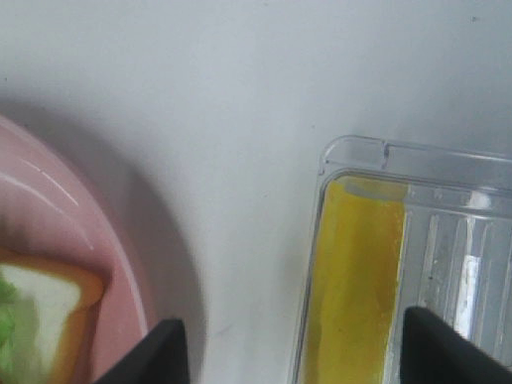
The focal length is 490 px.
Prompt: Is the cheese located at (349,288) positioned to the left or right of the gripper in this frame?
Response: right

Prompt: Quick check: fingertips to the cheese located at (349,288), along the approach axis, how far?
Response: about 0.066 m

